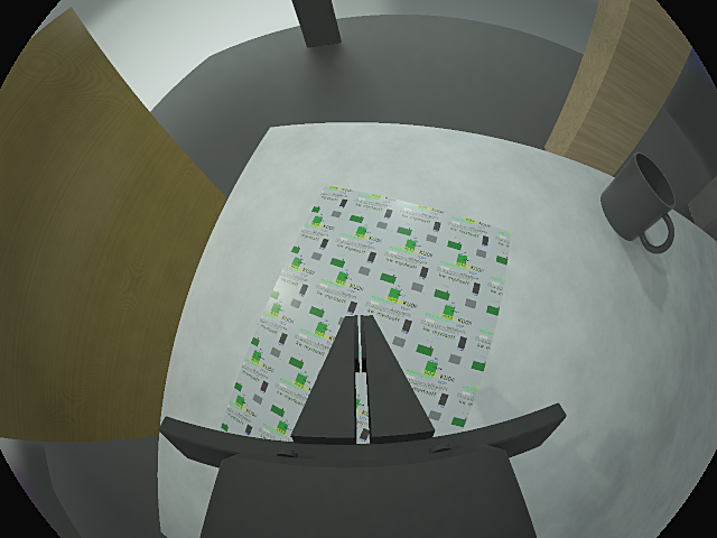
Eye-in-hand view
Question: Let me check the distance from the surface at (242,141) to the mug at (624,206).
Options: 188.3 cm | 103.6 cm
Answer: 188.3 cm

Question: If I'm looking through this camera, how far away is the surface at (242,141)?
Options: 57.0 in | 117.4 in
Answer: 57.0 in

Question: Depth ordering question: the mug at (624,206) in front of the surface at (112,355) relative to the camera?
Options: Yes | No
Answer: Yes

